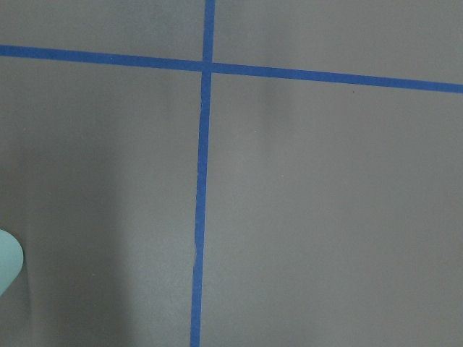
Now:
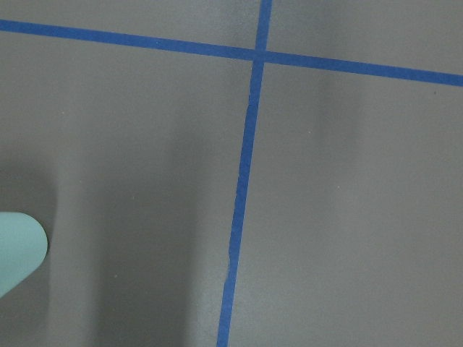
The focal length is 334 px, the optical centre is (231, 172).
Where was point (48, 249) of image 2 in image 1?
[24, 259]
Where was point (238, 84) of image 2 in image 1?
[190, 93]
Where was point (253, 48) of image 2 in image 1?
[201, 60]
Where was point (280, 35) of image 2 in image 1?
[223, 47]
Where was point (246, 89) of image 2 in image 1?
[197, 97]
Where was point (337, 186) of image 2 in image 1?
[281, 175]
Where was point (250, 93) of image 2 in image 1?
[201, 100]
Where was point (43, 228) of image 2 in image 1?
[16, 240]
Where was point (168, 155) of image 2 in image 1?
[132, 161]
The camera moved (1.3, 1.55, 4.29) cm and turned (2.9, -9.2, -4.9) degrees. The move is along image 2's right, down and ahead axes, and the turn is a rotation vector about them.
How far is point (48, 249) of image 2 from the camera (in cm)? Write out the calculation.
Match in image 1: (24, 259)
Lens distortion: small
With the camera's turn undone = (24, 259) rotated by (-2.9, 9.2, 4.9) degrees = (83, 255)
Disparity in x = 83 - 48 = 35 px
Pixels from centre = 83 - 231 = -148 px
Depth = (focal length * move right - pixels from centre * move ahead) / disparity = (334 * 1.3 - (-148) * 4.29) / 35 = (434.2 - (-634.92)) / 35 = 1069.12 / 35 = 30.5 cm
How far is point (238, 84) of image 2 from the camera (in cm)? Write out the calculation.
Match in image 1: (190, 93)
Lens distortion: small
With the camera's turn undone = (190, 93) rotated by (-2.9, 9.2, 4.9) degrees = (250, 110)
Disparity in y = 110 - 84 = 26 px
Pixels from centre = 110 - 172 = -62 px
Depth = (focal length * move down - pixels from centre * move ahead) / disparity = (334 * 1.55 - (-62) * 4.29) / 26 = (517.7 - (-265.98)) / 26 = 783.68 / 26 = 30.1 cm
